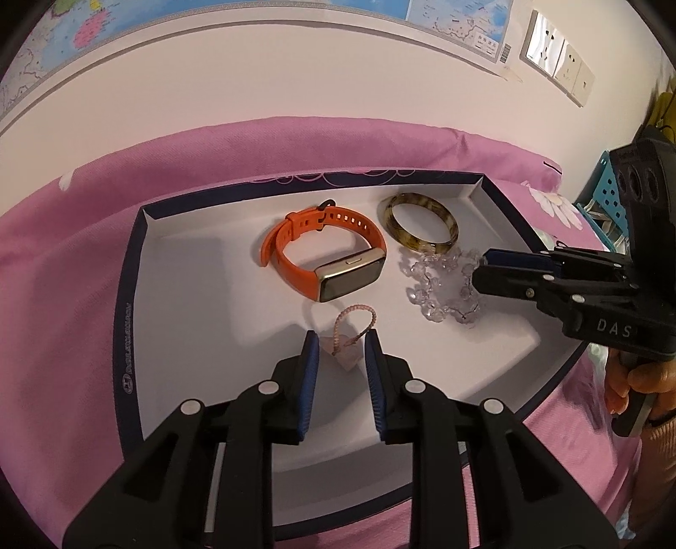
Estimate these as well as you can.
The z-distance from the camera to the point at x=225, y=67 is 0.145 m.
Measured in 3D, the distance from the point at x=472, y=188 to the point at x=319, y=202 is 0.159 m.
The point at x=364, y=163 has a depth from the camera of 0.240 m.
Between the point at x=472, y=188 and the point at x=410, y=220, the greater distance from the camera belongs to the point at x=472, y=188.
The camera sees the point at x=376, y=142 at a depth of 0.230 m.
